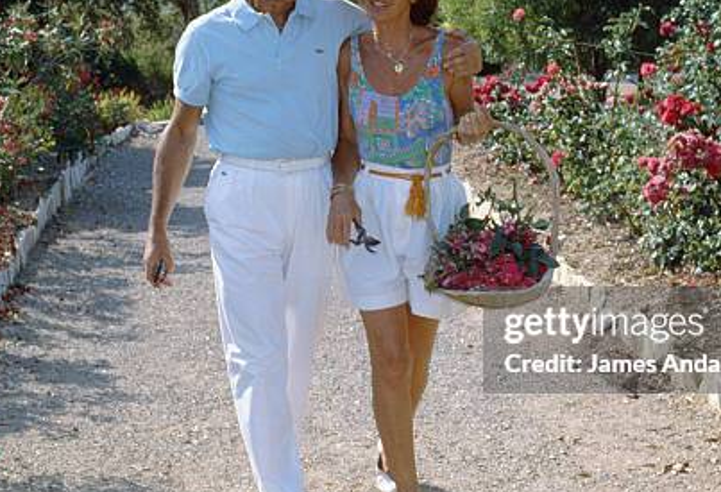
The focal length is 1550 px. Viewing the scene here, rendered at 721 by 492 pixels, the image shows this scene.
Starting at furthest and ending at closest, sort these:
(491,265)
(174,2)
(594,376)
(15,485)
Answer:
1. (174,2)
2. (594,376)
3. (15,485)
4. (491,265)

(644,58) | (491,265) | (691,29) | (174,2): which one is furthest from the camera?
(174,2)

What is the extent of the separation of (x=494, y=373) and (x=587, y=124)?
2.96 metres

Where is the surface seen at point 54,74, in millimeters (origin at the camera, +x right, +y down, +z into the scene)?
(-2374, -1333, 12038)

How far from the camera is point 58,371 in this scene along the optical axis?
6552mm

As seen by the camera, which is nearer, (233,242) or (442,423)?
(233,242)

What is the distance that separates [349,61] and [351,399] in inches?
77.0

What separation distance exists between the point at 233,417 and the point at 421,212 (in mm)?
1758

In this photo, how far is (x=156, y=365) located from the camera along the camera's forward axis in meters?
6.67

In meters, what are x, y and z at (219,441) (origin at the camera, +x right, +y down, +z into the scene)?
(-0.51, 0.70, 5.58)

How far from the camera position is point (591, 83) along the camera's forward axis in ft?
31.0

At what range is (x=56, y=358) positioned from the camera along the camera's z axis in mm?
6767

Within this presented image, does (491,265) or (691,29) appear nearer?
(491,265)

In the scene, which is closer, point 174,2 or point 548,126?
point 548,126

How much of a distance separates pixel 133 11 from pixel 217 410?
94.1 feet

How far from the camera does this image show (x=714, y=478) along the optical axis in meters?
5.01

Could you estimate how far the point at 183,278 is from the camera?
8.49m

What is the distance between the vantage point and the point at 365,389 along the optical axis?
624 centimetres

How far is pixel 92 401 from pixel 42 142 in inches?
177

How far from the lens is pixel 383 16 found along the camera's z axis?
435 centimetres

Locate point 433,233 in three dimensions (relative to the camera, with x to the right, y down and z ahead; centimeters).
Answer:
(21, -4, 437)

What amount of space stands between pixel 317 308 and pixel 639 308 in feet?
7.50

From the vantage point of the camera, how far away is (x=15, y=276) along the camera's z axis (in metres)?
8.35
